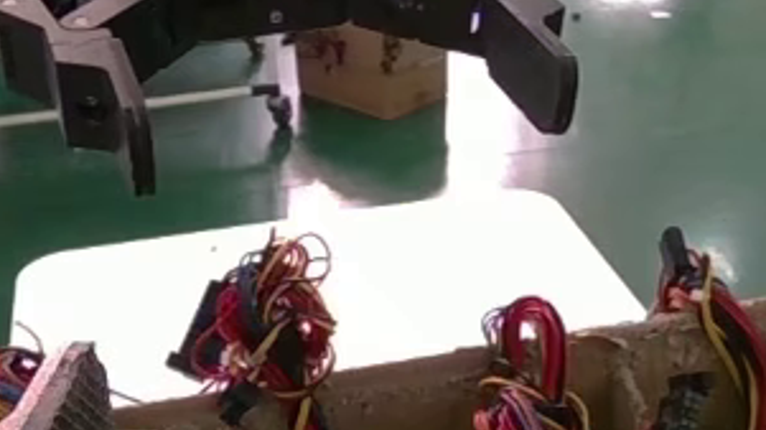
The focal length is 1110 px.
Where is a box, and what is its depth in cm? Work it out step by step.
Pixel: (367, 72)
Endpoints: (300, 55), (443, 91)
Size in pixels = √((443 − 300)² + (91 − 55)²) = 147 px
True size ≈ 46.3 cm
Depth = focal length × true size / size in pixels = 1110 × 46.3 / 147 = 349.6 cm
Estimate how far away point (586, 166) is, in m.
3.097
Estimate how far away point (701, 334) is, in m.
0.524
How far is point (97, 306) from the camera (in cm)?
103.9
